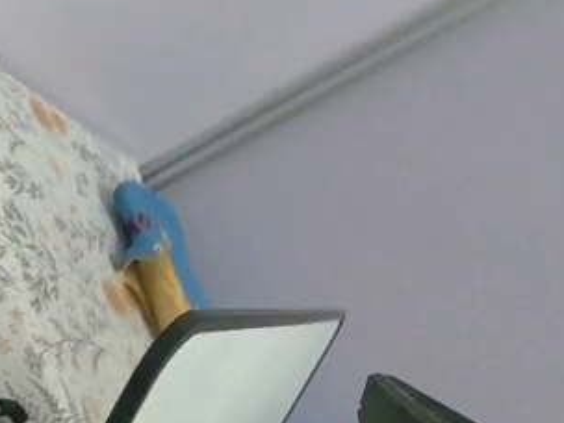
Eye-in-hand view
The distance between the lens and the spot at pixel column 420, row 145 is 39.8 inches.
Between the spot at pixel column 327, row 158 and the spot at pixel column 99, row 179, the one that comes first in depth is the spot at pixel column 99, row 179.
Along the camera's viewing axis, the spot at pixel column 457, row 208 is 38.8 inches out.
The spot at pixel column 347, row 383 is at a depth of 37.8 inches.
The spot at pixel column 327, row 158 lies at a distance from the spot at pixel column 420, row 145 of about 4.4 inches.
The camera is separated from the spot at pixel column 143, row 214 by 32.8 inches.
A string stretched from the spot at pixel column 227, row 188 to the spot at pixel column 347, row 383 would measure 11.5 inches.
